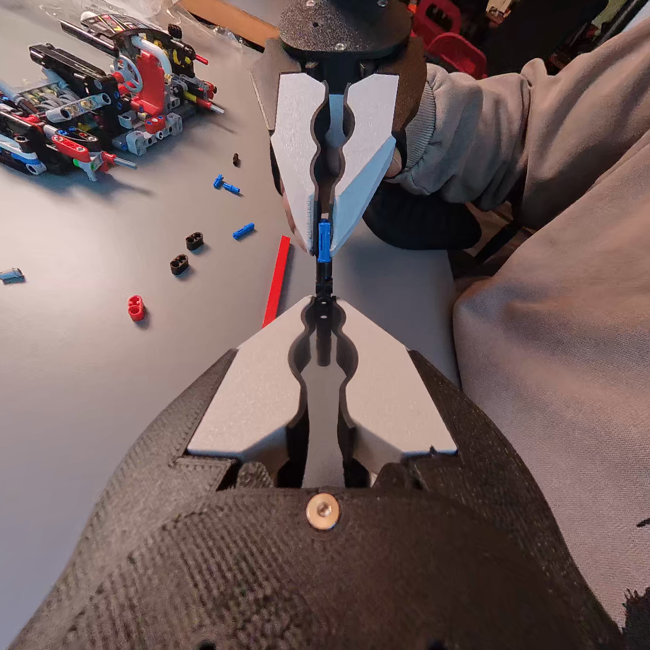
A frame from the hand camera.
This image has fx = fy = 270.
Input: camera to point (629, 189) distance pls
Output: about 19.1 cm
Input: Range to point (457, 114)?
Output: about 26.0 cm
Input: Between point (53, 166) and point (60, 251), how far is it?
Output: about 7.6 cm
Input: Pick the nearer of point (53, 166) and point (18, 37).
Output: point (53, 166)
